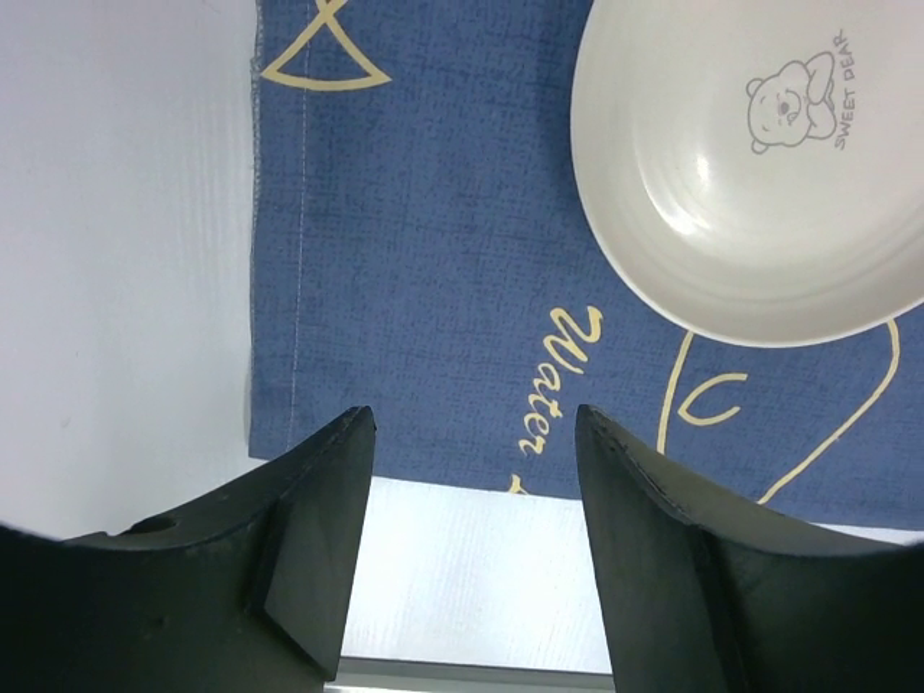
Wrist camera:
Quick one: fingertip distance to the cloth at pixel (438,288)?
11.7 centimetres
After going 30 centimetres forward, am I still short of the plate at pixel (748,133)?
no
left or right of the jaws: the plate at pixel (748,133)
right
